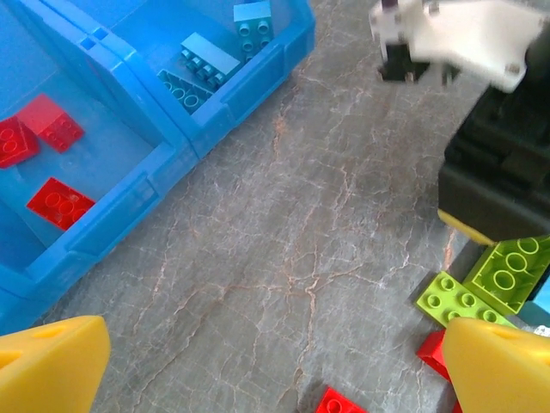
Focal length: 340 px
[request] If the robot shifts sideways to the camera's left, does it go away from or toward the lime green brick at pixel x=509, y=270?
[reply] away from
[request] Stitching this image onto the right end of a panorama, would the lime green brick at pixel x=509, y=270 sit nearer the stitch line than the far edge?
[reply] no
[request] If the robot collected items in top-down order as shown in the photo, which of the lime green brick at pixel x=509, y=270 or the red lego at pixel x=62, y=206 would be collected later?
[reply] the lime green brick
